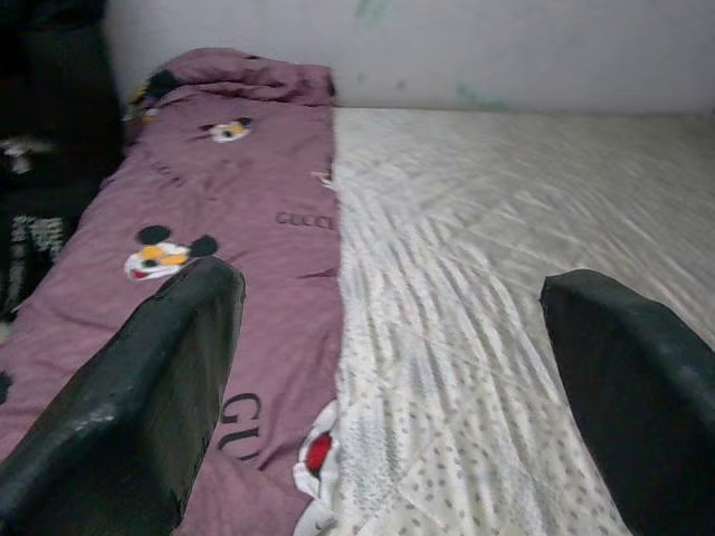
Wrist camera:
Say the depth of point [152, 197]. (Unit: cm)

About 83.0 cm.

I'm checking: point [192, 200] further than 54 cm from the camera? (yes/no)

Yes.

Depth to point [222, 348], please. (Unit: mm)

About 87 mm.

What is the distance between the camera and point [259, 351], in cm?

About 56.0 cm.

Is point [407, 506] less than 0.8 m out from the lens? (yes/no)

Yes.

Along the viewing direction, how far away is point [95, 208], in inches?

About 32.0 in.

